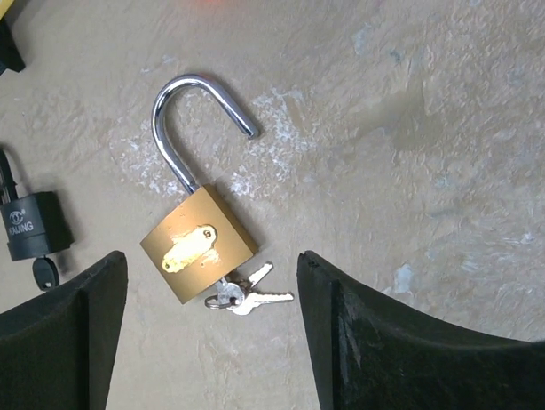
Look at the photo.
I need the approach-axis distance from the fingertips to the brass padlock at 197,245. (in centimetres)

Roughly 5.2 cm

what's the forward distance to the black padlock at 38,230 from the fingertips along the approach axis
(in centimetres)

Roughly 9.4 cm

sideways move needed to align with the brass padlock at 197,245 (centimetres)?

1.0 cm to the left

